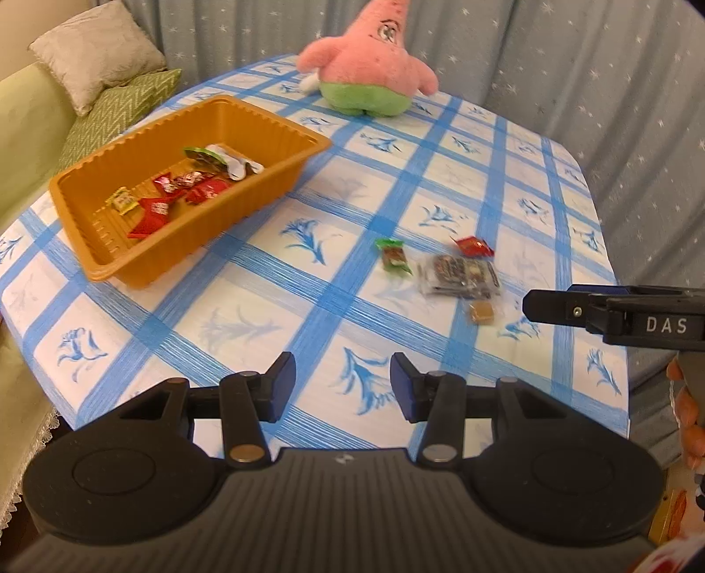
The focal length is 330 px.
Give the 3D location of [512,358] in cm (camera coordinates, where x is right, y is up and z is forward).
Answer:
(15.7, -7.4, 27.4)

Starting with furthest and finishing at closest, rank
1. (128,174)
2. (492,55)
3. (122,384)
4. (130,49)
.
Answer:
(130,49) > (492,55) > (128,174) > (122,384)

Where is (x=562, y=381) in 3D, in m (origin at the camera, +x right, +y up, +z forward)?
(0.215, -0.101, 0.261)

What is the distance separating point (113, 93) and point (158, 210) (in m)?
0.889

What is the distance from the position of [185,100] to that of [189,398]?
2.051 ft

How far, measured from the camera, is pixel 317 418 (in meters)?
0.226

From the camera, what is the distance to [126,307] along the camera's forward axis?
0.836ft

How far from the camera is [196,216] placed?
244mm

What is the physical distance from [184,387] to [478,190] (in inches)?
17.56

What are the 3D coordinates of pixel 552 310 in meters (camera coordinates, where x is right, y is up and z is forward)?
(0.118, -0.018, 0.160)

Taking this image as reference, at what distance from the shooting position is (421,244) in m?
0.350

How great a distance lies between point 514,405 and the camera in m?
0.075

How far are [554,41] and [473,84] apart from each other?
264mm

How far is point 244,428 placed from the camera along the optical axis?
0.228 feet

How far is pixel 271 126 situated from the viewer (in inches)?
14.40

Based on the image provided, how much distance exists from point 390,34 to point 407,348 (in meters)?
0.493

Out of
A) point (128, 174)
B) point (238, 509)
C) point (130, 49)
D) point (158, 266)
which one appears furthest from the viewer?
point (130, 49)

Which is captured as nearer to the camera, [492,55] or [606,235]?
[492,55]

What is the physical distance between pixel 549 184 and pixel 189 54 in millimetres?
1232

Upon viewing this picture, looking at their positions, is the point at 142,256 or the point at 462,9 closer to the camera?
the point at 142,256

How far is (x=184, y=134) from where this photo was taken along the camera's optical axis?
0.376m

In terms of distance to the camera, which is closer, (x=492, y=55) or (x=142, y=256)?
(x=142, y=256)

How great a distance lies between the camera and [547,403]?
0.073m
